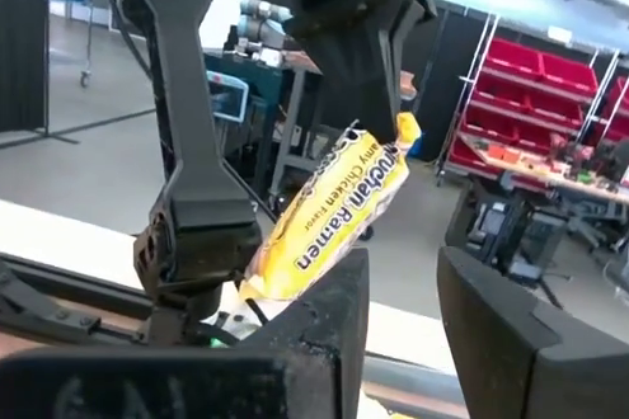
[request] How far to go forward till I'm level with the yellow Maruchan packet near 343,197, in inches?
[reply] 3.7
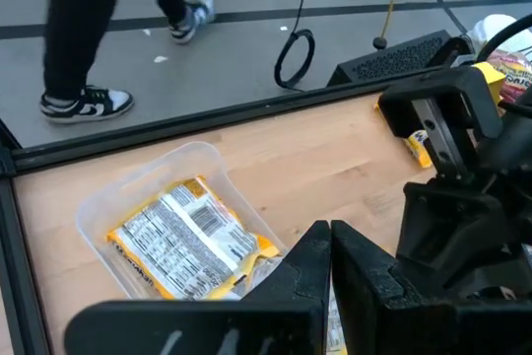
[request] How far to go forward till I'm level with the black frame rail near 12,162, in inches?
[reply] 8.0
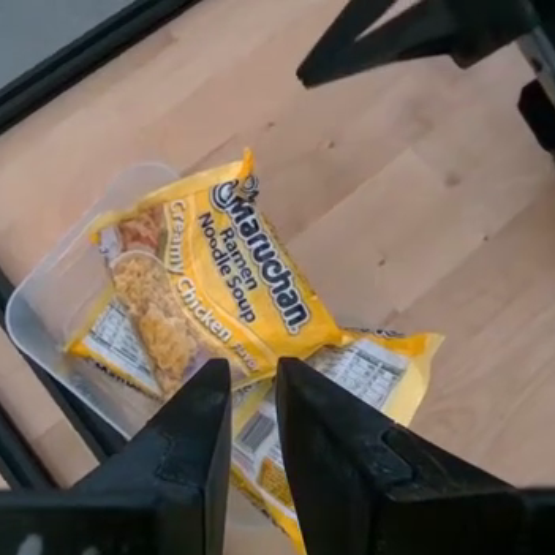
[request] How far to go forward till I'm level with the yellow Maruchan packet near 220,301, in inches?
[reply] 7.0
